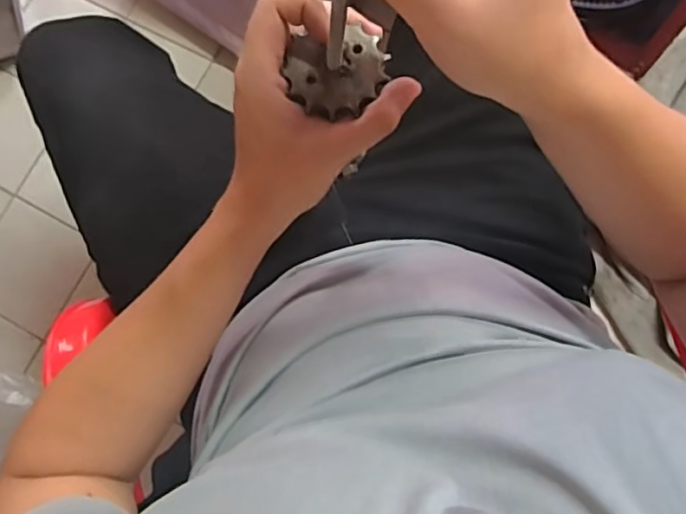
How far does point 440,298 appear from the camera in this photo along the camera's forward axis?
0.361 meters

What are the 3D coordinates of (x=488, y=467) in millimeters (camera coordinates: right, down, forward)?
(59, 86, 239)

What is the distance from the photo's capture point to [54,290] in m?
1.033

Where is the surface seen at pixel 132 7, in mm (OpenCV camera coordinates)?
(-396, -471, 1110)

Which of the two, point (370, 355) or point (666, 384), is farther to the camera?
point (370, 355)

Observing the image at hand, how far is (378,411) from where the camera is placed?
0.969 ft

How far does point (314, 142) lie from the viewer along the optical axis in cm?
30.8

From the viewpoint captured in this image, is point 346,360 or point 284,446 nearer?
point 284,446

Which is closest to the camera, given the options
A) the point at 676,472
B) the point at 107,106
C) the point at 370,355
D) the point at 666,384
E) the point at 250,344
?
the point at 676,472

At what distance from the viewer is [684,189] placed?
29.4 cm

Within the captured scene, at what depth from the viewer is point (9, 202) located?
1.076m

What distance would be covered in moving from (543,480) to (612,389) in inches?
2.38

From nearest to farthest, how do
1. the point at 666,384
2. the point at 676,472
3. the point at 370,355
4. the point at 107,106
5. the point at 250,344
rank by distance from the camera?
1. the point at 676,472
2. the point at 666,384
3. the point at 370,355
4. the point at 250,344
5. the point at 107,106

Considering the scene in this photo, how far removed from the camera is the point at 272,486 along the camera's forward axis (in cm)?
25.5

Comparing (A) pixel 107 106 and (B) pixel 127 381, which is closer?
(B) pixel 127 381

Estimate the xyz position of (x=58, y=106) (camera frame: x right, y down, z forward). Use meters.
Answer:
(-0.266, -0.141, 0.551)

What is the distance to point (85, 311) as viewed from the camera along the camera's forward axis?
51.2 centimetres

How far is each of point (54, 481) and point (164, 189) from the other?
0.240 metres

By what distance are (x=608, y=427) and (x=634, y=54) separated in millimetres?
890

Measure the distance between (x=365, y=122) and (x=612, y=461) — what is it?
7.53 inches

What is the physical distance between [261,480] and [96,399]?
142mm

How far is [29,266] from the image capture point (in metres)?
1.041

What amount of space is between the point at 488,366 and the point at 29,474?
27.2 centimetres
